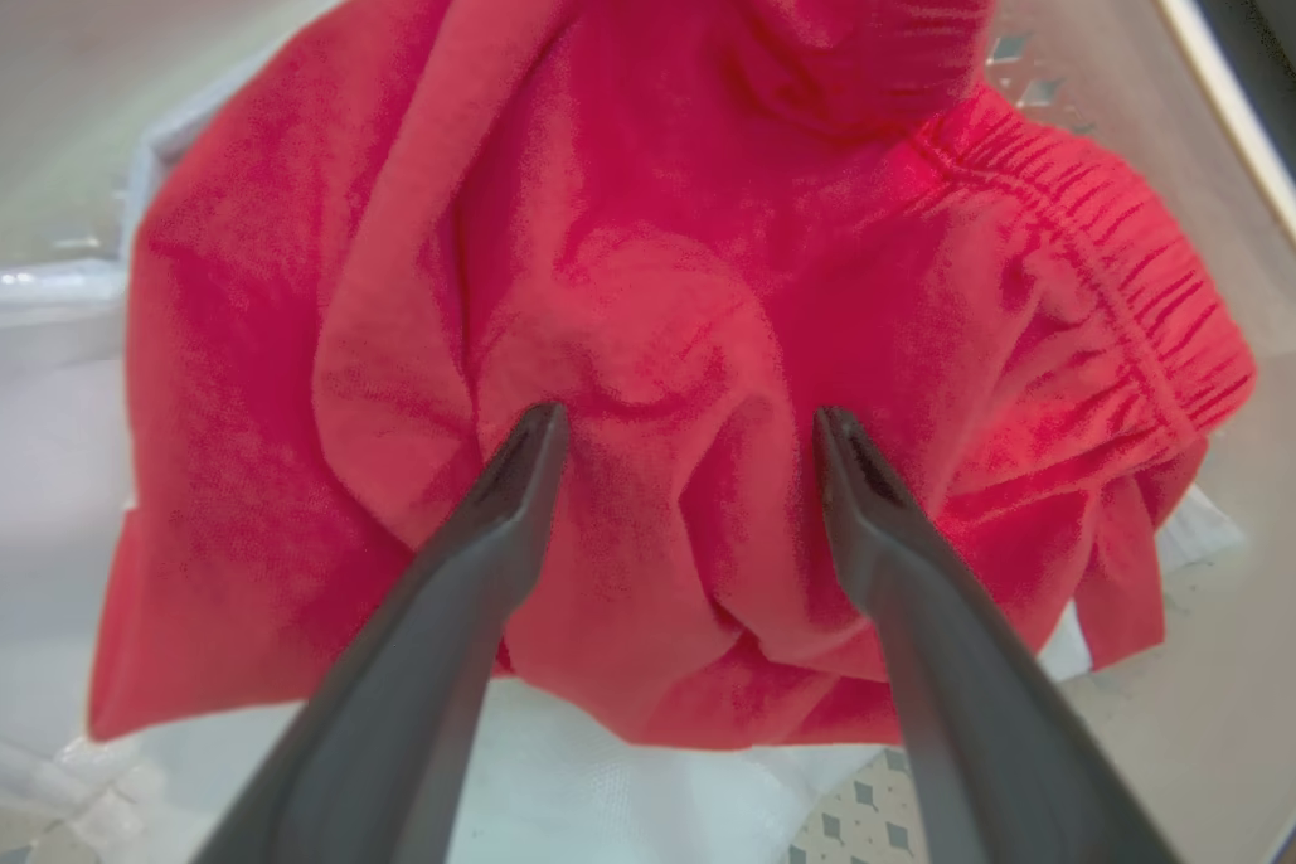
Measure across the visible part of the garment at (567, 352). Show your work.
Real span ≈ 17.2 cm
Edge pixels: (127, 352), (1248, 352)
Span in pixels = 1248 - 127 = 1121 px
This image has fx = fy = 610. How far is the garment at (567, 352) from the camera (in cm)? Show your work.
Distance from the camera = focal length * real span / span in pixels = 610 * 17.2 / 1121 = 9.4 cm
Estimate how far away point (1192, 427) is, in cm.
10.0
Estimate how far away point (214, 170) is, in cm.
8.5
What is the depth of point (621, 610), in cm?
10.0
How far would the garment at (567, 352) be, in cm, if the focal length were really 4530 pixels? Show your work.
Distance from the camera = focal length * real span / span in pixels = 4530 * 17.2 / 1121 = 69.5 cm
